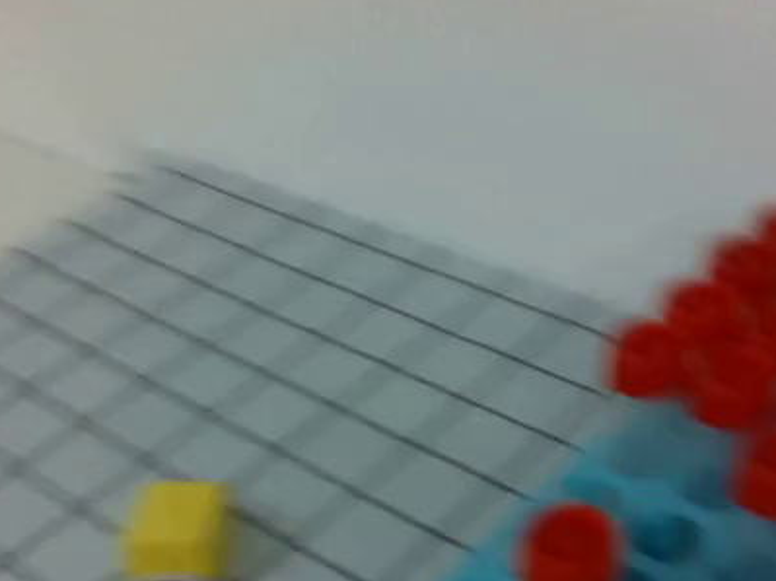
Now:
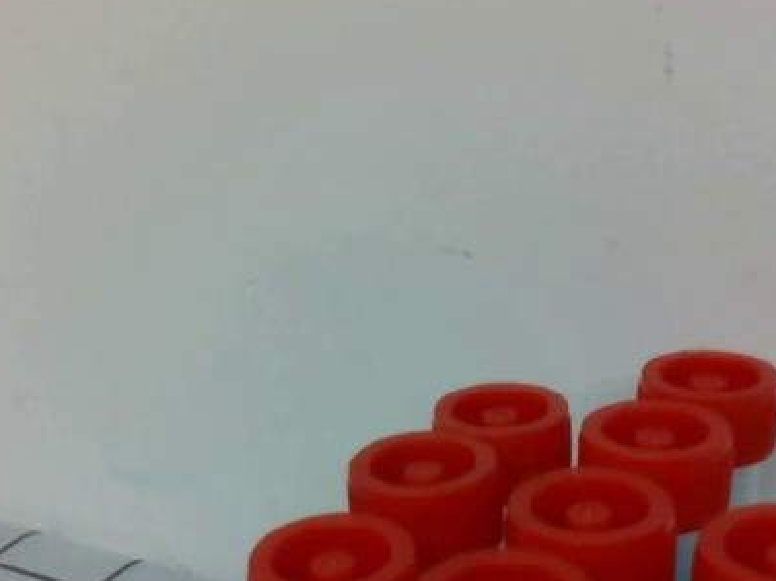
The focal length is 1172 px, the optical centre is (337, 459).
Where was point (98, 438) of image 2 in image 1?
[516, 197]
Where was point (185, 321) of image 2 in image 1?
[592, 132]
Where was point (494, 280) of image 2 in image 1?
out of view
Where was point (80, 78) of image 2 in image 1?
out of view
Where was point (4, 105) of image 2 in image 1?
out of view
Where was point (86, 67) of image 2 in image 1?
out of view
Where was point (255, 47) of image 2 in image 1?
out of view
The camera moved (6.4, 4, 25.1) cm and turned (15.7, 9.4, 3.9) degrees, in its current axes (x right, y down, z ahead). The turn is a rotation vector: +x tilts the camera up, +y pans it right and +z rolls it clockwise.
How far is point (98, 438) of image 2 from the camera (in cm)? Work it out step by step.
In image 1: (516, 197)
Lens distortion: small
Corrected for the turn = (516, 197) rotated by (-15.7, -9.4, -3.9) degrees = (313, 519)
Disparity in x = 313 - 98 = 215 px
Pixels from centre = 313 - 337 = -24 px
Depth = (focal length * move right - pixels from centre * move ahead) / disparity = (1172 * 6.4 - (-24) * 25.1) / 215 = (7500.8 - (-602.4)) / 215 = 8103.2 / 215 = 37.7 cm
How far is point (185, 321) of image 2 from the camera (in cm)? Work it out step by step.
In image 1: (592, 132)
Lens distortion: small
Corrected for the turn = (592, 132) rotated by (-15.7, -9.4, -3.9) degrees = (378, 456)
Disparity in x = 378 - 185 = 193 px
Pixels from centre = 378 - 337 = 41 px
Depth = (focal length * move right - pixels from centre * move ahead) / disparity = (1172 * 6.4 - 41 * 25.1) / 193 = (7500.8 - 1029.1) / 193 = 6471.7 / 193 = 33.5 cm
